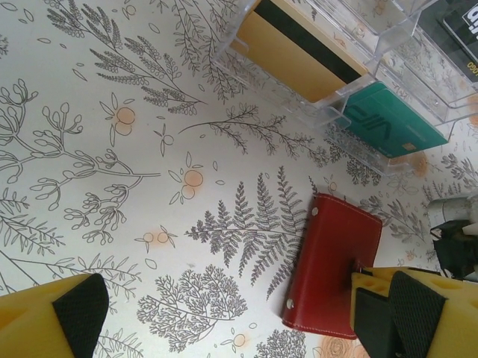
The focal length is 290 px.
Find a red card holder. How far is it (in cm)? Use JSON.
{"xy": [342, 238], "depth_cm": 23.4}
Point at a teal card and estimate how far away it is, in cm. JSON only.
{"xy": [385, 123], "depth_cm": 23.8}
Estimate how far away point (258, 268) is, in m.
0.22
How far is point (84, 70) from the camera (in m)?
0.17
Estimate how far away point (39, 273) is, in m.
0.16
